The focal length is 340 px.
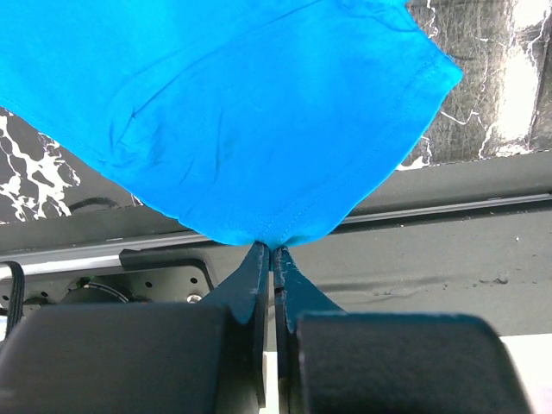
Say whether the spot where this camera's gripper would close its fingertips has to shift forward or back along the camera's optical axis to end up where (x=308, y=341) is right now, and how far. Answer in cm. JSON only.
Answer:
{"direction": "back", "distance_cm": 11.6}

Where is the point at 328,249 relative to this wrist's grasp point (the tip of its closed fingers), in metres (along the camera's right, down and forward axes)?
(0.041, 0.011, 0.108)

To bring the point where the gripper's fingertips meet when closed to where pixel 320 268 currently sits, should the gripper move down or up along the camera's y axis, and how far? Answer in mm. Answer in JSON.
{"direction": "down", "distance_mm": 27}

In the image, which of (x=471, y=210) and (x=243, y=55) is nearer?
(x=243, y=55)

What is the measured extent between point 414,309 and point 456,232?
0.076 m

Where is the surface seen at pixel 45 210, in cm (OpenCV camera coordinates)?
(-18.3, 0.0, 26.2)

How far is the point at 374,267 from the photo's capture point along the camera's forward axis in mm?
260

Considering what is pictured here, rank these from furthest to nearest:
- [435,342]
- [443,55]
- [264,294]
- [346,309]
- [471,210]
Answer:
[346,309]
[471,210]
[443,55]
[264,294]
[435,342]

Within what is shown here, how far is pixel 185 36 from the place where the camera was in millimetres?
194

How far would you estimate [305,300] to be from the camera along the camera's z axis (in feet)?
0.280

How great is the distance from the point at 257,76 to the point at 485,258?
0.209 metres

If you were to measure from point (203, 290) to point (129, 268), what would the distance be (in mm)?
64

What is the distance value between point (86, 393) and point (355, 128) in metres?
0.197

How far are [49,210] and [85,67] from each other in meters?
0.120

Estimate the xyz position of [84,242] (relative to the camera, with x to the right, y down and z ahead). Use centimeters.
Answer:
(-16.1, 2.7, 27.9)

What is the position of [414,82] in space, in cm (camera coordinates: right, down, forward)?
(7.8, -7.3, 19.1)

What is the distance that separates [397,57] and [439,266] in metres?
0.156

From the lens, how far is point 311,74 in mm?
194

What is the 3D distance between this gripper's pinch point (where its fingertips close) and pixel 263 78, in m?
0.109

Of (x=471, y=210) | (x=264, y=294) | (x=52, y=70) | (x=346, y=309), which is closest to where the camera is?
(x=264, y=294)

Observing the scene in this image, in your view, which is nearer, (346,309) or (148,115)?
(148,115)

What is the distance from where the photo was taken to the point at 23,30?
20.2 cm

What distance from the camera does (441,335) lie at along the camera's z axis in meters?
0.033

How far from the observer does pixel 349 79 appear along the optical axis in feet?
0.634

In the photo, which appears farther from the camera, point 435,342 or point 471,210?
point 471,210

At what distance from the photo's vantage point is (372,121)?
201 mm

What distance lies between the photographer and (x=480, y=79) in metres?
0.196
